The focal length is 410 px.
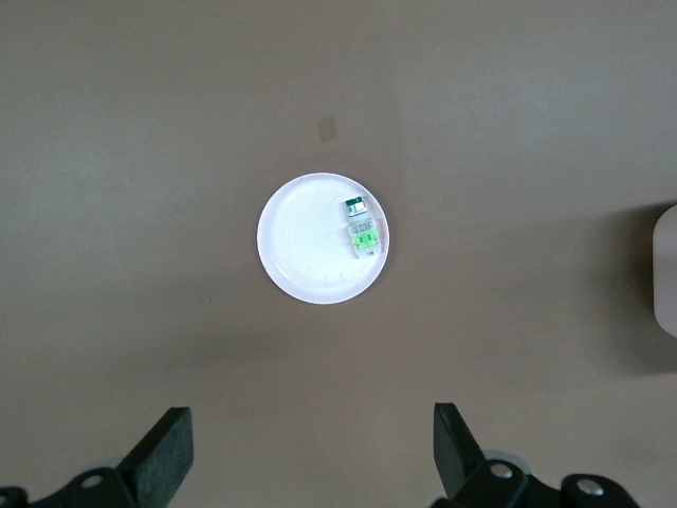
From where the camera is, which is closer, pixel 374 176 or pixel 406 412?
pixel 374 176

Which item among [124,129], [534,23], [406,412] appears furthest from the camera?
[406,412]

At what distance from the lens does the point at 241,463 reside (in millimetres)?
648

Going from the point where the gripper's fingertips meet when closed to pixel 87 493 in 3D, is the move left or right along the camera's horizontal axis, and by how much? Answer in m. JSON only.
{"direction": "left", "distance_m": 0.051}

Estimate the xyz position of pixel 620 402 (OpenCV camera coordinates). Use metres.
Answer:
(0.423, 0.219, 0.617)

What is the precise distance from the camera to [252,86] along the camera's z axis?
55.8 centimetres

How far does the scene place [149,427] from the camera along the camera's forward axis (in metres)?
0.642

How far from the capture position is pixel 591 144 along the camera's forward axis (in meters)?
0.559

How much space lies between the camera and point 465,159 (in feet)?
1.857

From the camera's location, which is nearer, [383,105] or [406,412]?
[383,105]

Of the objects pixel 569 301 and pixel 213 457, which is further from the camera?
pixel 213 457

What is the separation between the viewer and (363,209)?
1.825 ft

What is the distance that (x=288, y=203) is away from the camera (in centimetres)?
57.7

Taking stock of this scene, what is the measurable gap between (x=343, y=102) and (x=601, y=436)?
2.078 ft

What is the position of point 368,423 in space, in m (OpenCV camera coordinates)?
(0.041, 0.255, 0.632)

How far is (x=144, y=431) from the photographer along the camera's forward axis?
2.111 ft

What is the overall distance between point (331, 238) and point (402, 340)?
0.604ft

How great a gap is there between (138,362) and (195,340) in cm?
9.9

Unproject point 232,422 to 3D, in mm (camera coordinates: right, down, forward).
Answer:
(-172, 257, 638)

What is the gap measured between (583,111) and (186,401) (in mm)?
713

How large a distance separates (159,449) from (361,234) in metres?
0.452

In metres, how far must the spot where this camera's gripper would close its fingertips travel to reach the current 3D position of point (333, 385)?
0.478

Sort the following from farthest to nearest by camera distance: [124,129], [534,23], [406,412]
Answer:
[406,412] > [124,129] > [534,23]

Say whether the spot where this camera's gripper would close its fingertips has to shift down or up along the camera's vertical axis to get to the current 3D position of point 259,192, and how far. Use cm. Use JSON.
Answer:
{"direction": "up", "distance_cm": 15.6}

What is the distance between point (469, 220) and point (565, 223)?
0.136 m

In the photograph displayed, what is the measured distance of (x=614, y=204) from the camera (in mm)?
571

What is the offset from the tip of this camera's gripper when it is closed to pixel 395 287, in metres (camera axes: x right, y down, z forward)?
(0.088, -0.020, 0.433)
